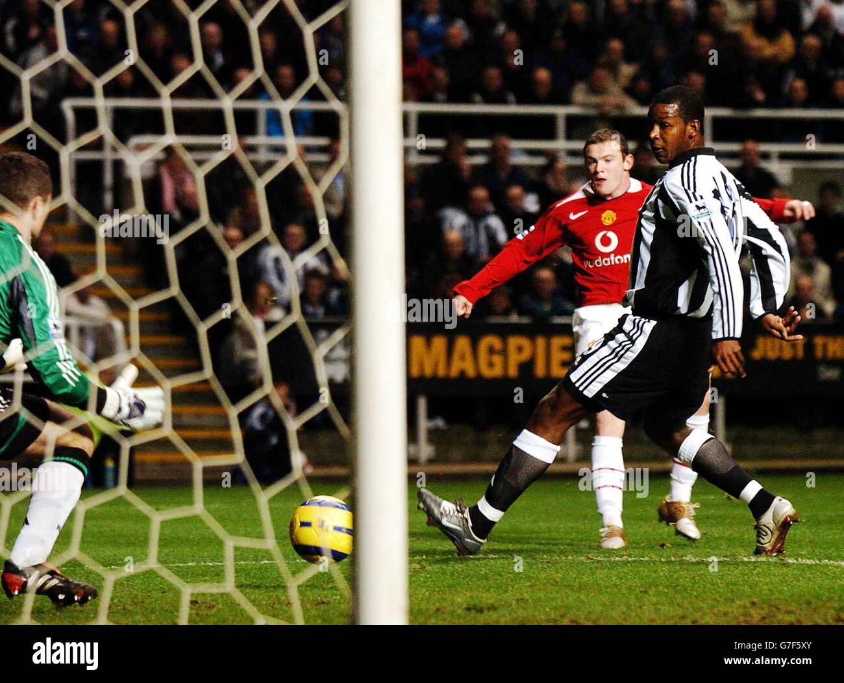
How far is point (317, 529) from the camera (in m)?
10.52
